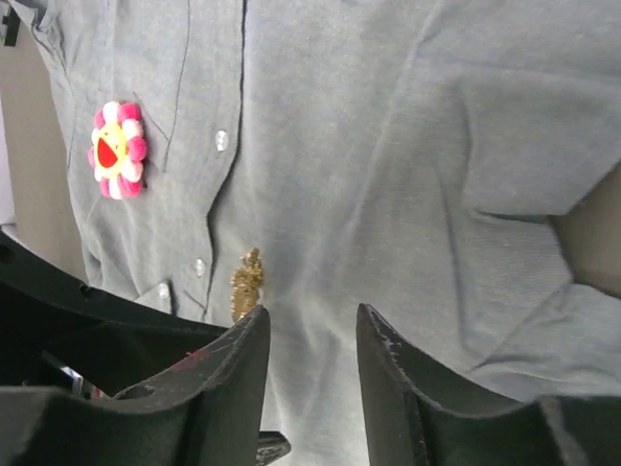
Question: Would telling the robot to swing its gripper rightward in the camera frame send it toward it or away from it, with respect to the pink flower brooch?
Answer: away from it

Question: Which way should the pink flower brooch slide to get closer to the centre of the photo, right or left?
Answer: right

